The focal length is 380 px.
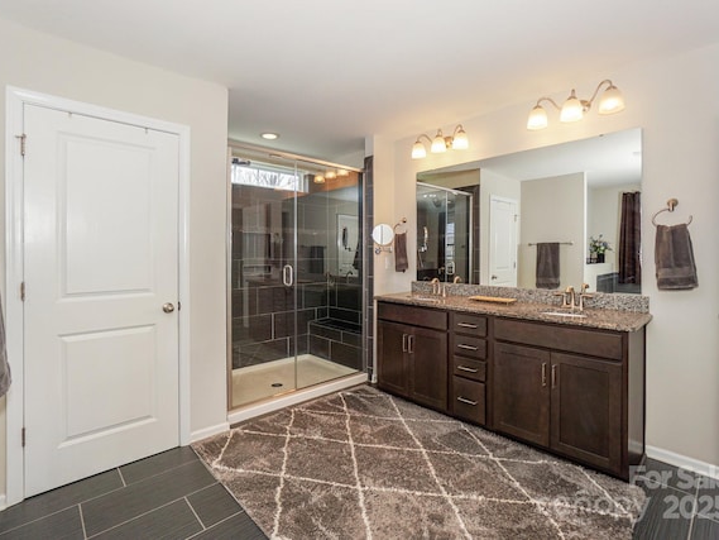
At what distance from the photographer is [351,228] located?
154 inches

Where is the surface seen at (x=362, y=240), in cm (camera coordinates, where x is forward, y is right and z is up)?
(388, 2, 30)

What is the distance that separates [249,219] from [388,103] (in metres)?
1.50

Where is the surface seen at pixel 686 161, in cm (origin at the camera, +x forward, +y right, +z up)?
(222, 189, 63)

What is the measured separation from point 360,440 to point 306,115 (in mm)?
2577

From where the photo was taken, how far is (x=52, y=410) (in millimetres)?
2031

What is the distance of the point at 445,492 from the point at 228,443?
1428mm

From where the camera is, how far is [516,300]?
295 centimetres

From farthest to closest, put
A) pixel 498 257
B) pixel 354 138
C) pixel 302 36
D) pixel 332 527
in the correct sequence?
pixel 354 138, pixel 498 257, pixel 302 36, pixel 332 527

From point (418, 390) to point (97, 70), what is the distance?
9.93 ft

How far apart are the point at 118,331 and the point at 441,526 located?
2.05m

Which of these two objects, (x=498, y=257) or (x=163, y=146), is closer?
(x=163, y=146)

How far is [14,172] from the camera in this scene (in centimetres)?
190

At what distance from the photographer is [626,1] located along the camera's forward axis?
1.77m

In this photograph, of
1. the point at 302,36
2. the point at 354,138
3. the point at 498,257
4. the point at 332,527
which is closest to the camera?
the point at 332,527

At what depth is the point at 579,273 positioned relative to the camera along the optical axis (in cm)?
267

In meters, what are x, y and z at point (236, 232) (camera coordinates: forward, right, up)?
(3.16, -1.03, 0.32)

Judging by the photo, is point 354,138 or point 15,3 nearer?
point 15,3

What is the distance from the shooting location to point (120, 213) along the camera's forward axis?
2221mm

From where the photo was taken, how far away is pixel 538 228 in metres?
2.88

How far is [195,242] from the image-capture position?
8.25 feet

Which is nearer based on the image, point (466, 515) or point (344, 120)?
point (466, 515)

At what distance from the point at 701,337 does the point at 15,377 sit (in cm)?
372
